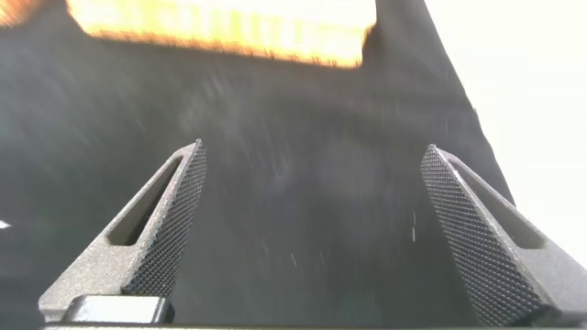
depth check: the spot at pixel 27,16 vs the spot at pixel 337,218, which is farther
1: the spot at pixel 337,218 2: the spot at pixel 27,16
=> 2
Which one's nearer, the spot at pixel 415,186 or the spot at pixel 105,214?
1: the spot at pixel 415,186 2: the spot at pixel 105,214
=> 2
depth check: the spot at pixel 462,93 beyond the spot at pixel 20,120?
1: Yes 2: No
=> 1
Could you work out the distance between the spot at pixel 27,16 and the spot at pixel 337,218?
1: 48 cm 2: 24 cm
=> 1
